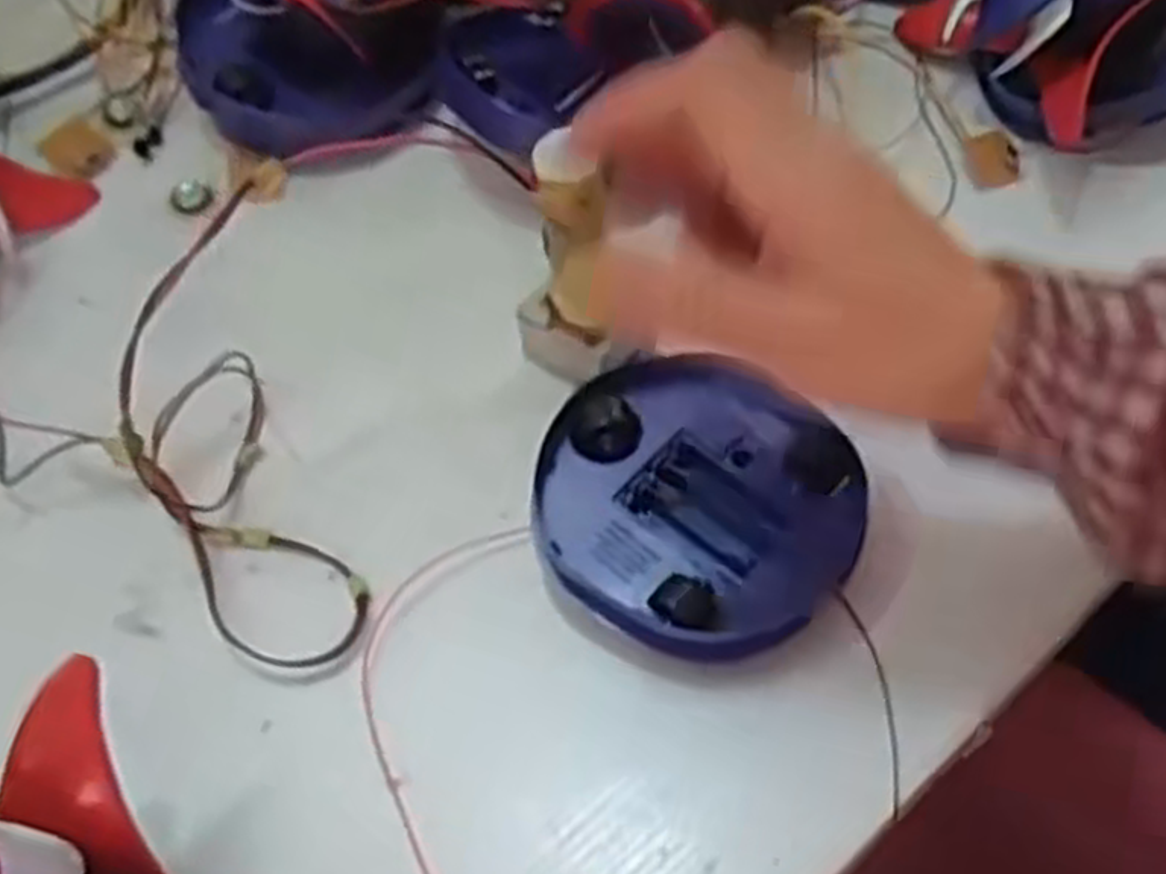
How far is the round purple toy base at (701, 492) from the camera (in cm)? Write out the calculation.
Endpoints: (530, 511), (869, 511)
Actual span ≈ 11.7 cm
Apparent span = 869 - 530 = 339 px
Focal length ≈ 1170 px
Distance from the camera = focal length × actual span / apparent span = 1170 × 11.7 / 339 = 40.4 cm
